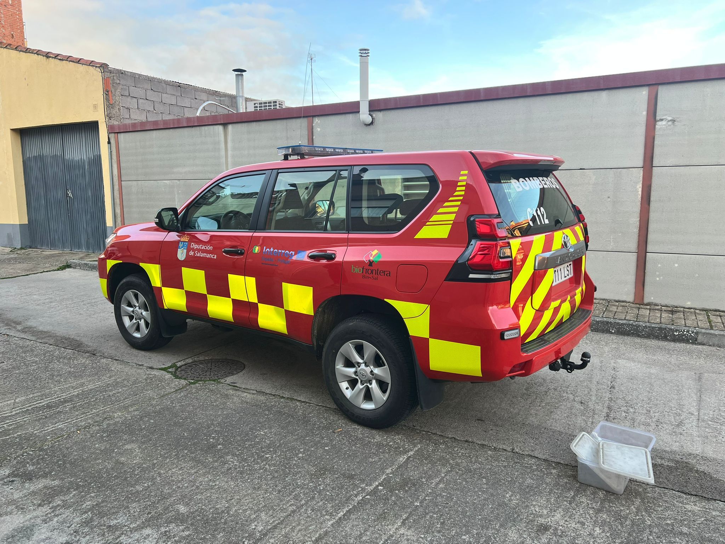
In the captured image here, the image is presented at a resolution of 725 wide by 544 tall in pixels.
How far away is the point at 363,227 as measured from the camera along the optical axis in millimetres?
3617

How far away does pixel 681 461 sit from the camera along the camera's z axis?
128 inches

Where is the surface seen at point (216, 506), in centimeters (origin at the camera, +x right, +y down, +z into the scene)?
(-75, 120, 278)

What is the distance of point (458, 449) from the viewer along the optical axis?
3.41 m

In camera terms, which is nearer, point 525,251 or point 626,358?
point 525,251

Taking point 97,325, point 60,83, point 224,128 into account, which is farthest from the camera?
point 60,83

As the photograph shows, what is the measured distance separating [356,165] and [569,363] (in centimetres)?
198

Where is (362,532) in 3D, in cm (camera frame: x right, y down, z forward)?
(0, 124, 259)

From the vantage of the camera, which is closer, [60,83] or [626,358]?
[626,358]

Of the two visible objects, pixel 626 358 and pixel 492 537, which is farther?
pixel 626 358

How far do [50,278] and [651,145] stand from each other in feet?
32.1

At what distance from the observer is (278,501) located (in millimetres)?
2830

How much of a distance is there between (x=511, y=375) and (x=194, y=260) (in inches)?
110

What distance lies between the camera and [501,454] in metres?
3.35

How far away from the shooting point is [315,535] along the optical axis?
8.42ft

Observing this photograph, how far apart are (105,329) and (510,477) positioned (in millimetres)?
4888

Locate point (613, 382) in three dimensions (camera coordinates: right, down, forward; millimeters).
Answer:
(2097, 921, 4543)

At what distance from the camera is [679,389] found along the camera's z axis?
173 inches

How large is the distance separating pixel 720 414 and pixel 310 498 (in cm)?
303

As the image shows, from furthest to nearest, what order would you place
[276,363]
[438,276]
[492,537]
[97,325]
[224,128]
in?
[224,128] → [97,325] → [276,363] → [438,276] → [492,537]

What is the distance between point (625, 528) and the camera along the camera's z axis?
2.63 meters

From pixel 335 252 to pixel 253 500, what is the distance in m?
1.61

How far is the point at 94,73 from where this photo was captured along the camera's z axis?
11.7 m
